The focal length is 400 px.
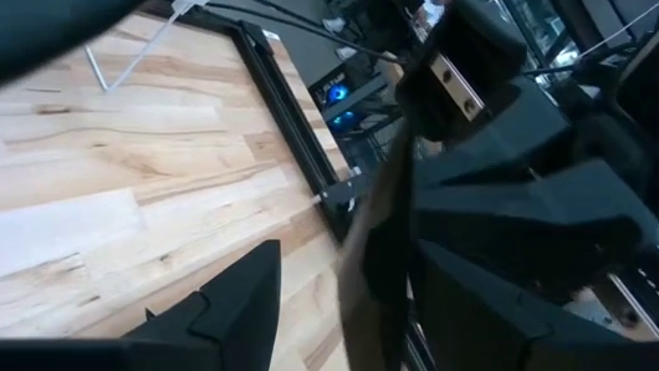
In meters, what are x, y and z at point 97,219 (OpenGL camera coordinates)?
(-0.197, -0.029, -0.331)

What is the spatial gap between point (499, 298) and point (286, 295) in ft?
1.435

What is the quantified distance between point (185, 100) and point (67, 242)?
256mm

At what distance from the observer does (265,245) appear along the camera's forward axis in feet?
0.332

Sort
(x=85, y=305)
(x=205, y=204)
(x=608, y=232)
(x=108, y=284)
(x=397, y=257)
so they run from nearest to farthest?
(x=397, y=257) → (x=608, y=232) → (x=85, y=305) → (x=108, y=284) → (x=205, y=204)

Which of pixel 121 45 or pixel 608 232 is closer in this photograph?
pixel 608 232

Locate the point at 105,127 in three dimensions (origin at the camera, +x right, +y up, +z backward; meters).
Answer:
(-0.219, 0.056, -0.382)

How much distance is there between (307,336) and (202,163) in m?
0.243

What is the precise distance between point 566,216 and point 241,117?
52.4 centimetres

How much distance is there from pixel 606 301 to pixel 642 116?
6.9cm

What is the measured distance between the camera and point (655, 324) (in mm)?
137

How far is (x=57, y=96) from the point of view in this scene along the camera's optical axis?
1.165 ft

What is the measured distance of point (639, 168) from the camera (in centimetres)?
14.6

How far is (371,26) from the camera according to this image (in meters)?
4.251

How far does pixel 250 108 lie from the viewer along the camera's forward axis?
62.9 centimetres

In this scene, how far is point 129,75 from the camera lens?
444mm

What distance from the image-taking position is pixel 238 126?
1.887 feet

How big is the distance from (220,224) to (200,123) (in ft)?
0.464

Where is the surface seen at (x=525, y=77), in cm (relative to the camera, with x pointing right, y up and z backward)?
(8.0, 4.4, -16.8)

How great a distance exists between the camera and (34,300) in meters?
0.264

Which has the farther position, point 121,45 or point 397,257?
point 121,45

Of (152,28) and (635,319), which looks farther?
(152,28)

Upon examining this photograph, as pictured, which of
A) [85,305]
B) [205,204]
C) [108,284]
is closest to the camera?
[85,305]
